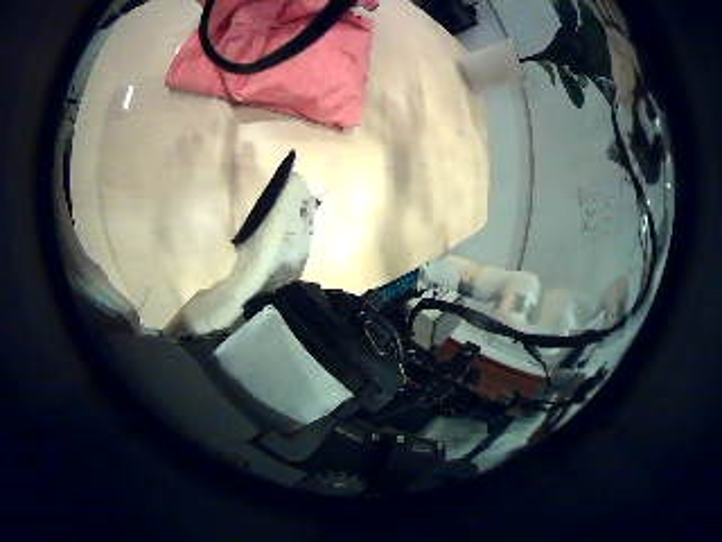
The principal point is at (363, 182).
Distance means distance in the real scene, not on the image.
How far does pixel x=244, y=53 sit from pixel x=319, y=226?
241 millimetres.
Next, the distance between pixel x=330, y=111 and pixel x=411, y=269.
372 millimetres.
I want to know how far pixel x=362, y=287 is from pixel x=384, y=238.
106 millimetres.
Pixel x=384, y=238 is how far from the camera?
317 millimetres.
